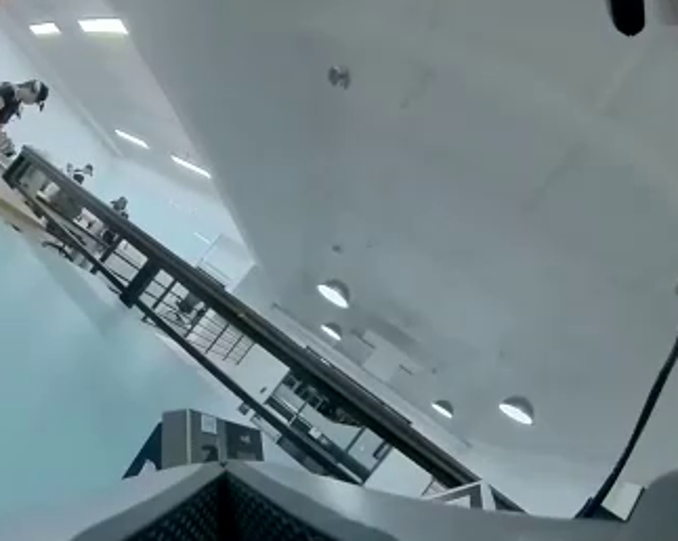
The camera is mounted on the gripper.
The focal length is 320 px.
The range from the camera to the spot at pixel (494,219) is 3.58 meters.
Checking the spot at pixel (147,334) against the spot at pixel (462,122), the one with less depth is the spot at pixel (147,334).
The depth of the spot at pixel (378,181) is 3.80 meters.
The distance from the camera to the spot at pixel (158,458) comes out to 0.21 meters.
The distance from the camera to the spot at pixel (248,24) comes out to 2.48 meters.
